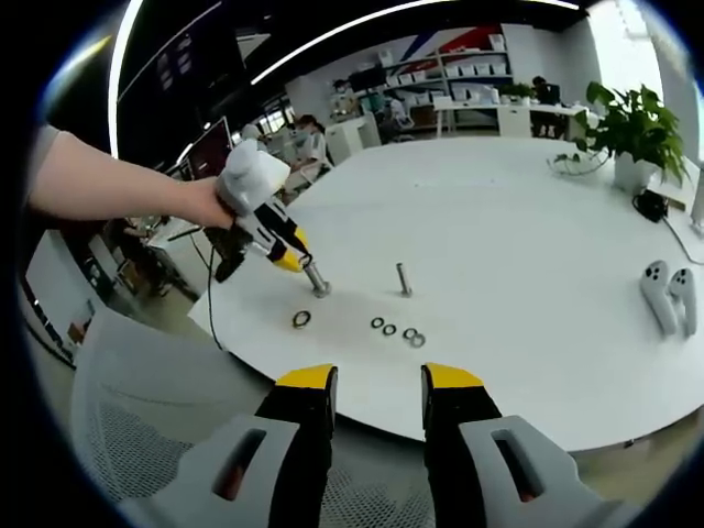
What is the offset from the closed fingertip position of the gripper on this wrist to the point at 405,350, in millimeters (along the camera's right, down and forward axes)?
(34, 55, 155)

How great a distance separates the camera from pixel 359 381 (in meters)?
0.266

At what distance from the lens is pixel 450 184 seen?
0.596 metres

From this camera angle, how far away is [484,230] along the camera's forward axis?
0.411 metres

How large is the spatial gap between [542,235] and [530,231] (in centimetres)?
2.7

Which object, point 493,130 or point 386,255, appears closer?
point 386,255

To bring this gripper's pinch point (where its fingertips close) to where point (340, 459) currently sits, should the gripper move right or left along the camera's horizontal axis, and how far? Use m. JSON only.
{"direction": "left", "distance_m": 0.044}

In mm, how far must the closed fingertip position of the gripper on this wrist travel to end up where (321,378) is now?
50

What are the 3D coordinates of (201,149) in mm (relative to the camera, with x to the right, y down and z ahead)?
(-678, -464, 670)

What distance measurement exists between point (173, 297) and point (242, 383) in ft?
11.177

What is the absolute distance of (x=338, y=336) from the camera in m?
0.330

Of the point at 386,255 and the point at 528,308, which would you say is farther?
the point at 386,255

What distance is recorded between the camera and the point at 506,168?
0.592m

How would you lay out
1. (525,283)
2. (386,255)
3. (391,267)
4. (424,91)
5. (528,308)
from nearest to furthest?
(528,308) → (525,283) → (391,267) → (386,255) → (424,91)

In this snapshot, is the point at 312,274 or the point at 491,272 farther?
the point at 312,274

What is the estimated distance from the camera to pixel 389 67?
4107mm

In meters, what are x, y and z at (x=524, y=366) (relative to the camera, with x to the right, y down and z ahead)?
(0.180, 0.120, 0.210)

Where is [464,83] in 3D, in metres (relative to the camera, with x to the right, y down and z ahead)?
(2.027, -3.890, 3.569)

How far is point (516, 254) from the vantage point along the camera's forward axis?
1.117 feet

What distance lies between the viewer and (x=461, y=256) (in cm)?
37.7

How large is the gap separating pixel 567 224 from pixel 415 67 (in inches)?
223.63

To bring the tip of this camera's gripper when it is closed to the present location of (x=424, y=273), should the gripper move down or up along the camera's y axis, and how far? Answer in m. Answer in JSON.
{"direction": "up", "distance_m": 0.040}

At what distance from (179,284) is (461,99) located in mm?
6382

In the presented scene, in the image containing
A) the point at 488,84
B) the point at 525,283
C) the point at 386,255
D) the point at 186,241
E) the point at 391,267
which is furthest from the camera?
the point at 488,84

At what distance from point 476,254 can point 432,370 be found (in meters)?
0.318

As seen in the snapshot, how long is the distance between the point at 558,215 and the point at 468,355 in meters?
0.383

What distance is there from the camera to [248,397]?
28.5 centimetres
